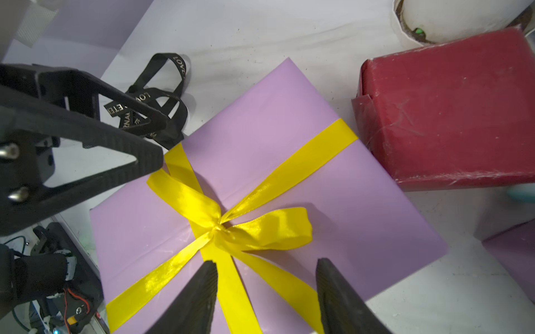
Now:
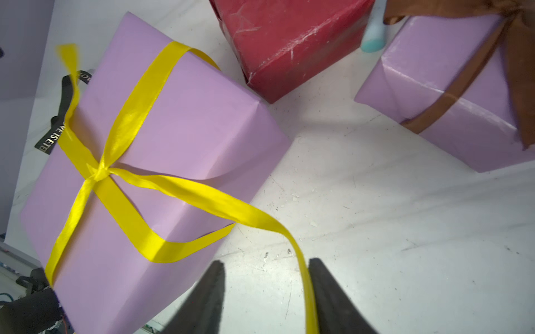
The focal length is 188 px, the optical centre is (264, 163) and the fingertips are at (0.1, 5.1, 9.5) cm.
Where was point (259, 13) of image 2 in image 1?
[427, 120]
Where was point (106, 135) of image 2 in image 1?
[228, 194]
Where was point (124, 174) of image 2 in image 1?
[263, 265]
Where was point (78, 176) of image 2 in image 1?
[179, 218]
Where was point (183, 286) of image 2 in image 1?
out of view
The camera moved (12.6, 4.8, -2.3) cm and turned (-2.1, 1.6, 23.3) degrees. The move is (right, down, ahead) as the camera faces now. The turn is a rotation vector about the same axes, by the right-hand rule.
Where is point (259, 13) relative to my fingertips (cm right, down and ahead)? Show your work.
Match in image 1: (427, 120)
Lens distortion: small
Without the rotation = (427, 120) rotated by (2.1, -1.6, -23.3) degrees = (389, 54)
Disparity in x = 389 - 259 = 130 px
Pixels from centre = 389 - 264 = 125 px
Depth = (focal length * move right - pixels from centre * move ahead) / disparity = (188 * 12.6 - 125 * (-2.3)) / 130 = (2368.8 - (-287.5)) / 130 = 2656.3 / 130 = 20.4 cm
Right of the camera: about -0.5 cm
Down from the camera: about -15.2 cm
From the fingertips = (right, down, depth) - fingertips = (-0.5, -15.2, 20.4) - (0.1, 5.1, 9.5) = (-0.6, -20.3, 10.9) cm
Is that point where the fingertips would close? no
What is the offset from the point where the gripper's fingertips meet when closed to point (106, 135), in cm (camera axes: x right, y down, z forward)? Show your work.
Match in image 1: (228, 194)
Lens distortion: small
Without the rotation = (228, 194) rotated by (2.1, -1.6, -23.3) degrees = (237, 200)
Disparity in x = 237 - 106 = 131 px
Pixels from centre = 237 - 264 = -27 px
Depth = (focal length * move right - pixels from centre * move ahead) / disparity = (188 * 12.6 - (-27) * (-2.3)) / 131 = (2368.8 - 62.1) / 131 = 2306.7 / 131 = 17.6 cm
Right of the camera: about -14.8 cm
Down from the camera: about -2.4 cm
From the fingertips = (right, down, depth) - fingertips = (-14.8, -2.4, 17.6) - (0.1, 5.1, 9.5) = (-14.9, -7.5, 8.1) cm
Is that point where the fingertips would close? no
